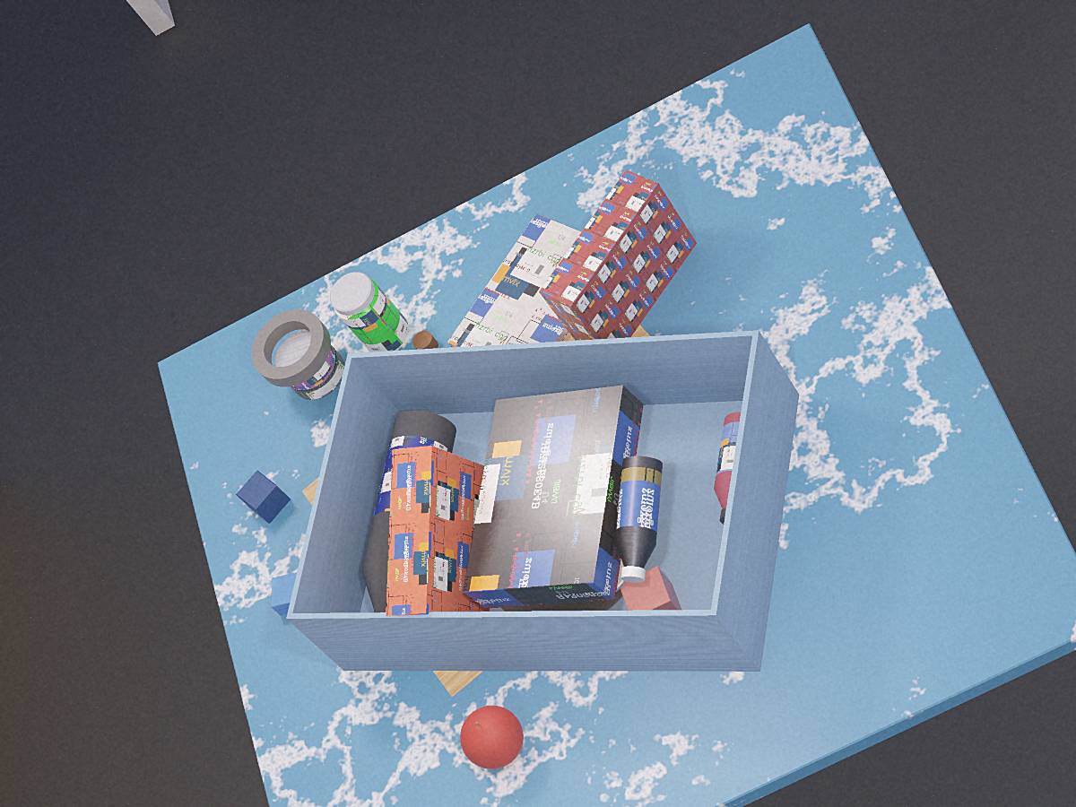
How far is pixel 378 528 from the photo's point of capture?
354.0 cm

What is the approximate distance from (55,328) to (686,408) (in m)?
2.207

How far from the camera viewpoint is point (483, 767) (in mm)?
3359

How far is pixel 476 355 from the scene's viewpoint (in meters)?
3.531

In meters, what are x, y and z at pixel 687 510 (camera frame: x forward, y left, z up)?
(3.465, -0.197, -0.142)

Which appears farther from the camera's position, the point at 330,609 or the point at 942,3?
the point at 942,3

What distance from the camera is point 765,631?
3.330m

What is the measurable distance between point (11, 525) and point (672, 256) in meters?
2.011

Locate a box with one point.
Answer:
[430, 531]

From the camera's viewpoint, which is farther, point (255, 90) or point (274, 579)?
point (255, 90)

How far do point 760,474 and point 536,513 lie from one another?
0.962 feet

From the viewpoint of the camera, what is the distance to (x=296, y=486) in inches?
147.56

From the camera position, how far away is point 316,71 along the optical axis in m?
5.464

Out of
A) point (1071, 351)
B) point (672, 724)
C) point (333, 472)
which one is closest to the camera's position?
point (672, 724)

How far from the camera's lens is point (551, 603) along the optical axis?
3.376m

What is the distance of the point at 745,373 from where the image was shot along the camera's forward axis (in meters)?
3.447

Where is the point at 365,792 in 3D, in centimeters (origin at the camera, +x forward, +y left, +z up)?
(345.0, 22.7, -51.2)

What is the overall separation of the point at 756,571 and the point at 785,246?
0.533 m
